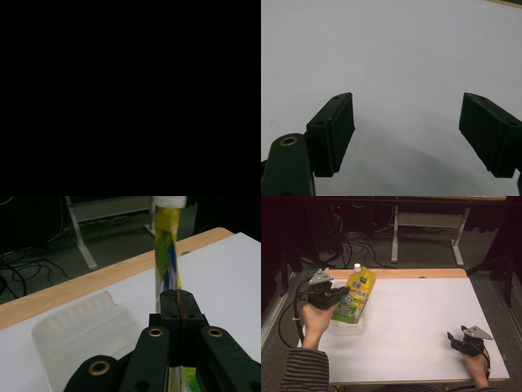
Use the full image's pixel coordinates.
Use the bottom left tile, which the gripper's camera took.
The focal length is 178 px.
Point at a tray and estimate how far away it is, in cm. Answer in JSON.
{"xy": [86, 331], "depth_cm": 30.7}
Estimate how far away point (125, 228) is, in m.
1.912
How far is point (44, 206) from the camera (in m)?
1.489
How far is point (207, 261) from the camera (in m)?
0.515
